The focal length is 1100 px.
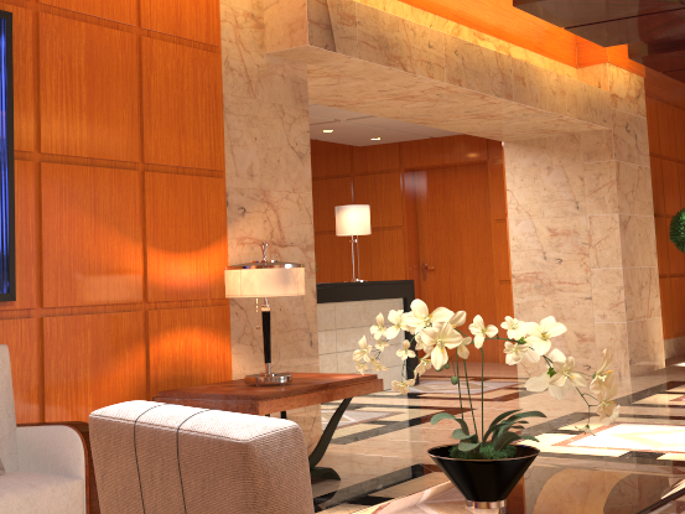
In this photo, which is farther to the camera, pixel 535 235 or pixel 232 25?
pixel 535 235

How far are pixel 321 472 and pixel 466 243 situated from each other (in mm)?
9085

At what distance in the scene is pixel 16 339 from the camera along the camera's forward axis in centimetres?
541

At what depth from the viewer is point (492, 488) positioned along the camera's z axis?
10.8ft

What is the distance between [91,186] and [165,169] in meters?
0.66

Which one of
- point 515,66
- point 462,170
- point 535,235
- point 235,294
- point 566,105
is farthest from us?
point 462,170

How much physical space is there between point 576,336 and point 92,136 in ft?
26.3

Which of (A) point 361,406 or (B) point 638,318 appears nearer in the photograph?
(A) point 361,406

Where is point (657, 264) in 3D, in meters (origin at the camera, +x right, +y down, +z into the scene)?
(3.76, 0.07, 13.53)

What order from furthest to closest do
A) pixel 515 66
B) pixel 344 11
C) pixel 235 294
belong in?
pixel 515 66 → pixel 344 11 → pixel 235 294

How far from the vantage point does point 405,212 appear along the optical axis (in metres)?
15.4

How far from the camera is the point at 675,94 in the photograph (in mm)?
16045

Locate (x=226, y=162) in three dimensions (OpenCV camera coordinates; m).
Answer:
(-0.75, -0.60, 6.99)

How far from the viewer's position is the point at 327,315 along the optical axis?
1088 centimetres

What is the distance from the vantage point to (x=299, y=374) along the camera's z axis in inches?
269

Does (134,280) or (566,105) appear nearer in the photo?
(134,280)

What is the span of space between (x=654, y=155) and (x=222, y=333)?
9.68m

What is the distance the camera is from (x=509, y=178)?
516 inches

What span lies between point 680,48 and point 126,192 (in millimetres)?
6773

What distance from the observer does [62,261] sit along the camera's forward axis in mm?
5689

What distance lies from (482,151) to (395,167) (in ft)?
4.34

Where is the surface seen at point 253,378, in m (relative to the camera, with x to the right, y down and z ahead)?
(-0.49, 0.67, 6.11)

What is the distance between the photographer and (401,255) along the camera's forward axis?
15.4 m
